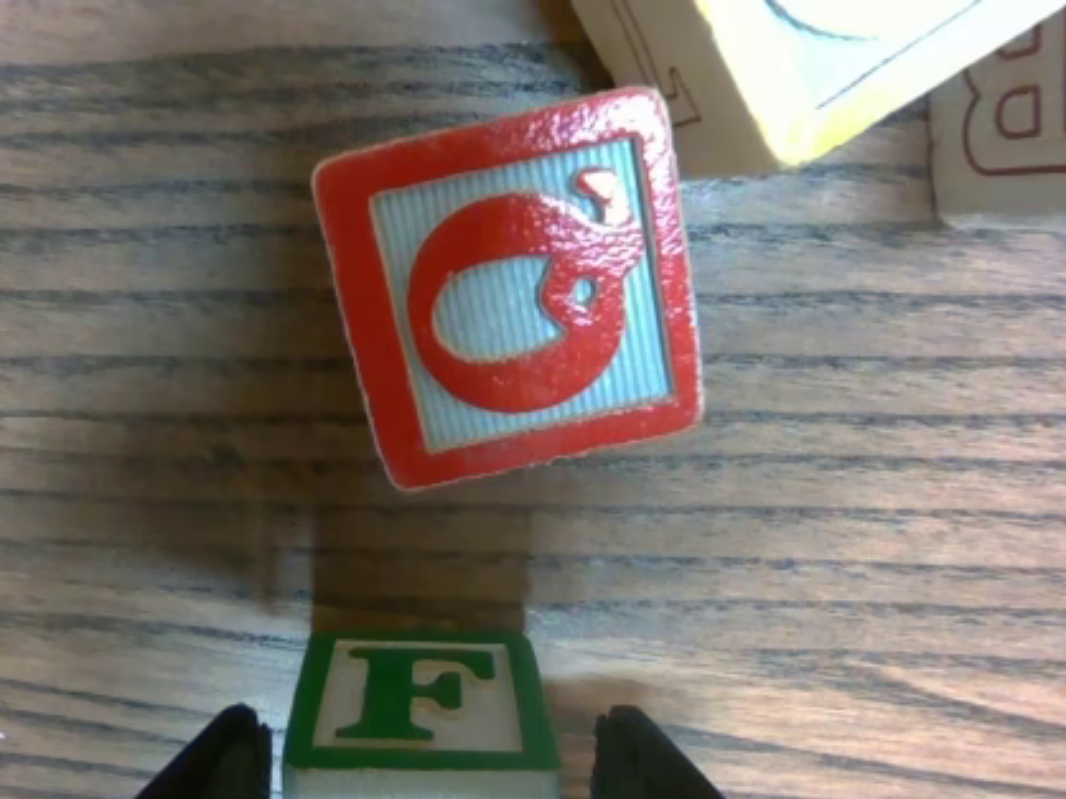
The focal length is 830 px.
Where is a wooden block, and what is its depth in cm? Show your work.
Position in the image: (421, 774)
Opposite edges: (283, 774), (558, 774)
Size in the image = 558 - 283 = 275 px
True size ≈ 2.7 cm
Depth = focal length · true size / size in the image = 830 · 2.7 / 275 = 8.1 cm
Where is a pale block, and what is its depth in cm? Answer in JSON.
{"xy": [777, 72], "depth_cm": 6.5}
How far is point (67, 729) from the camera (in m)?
0.116
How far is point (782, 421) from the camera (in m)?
0.105
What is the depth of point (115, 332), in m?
0.100
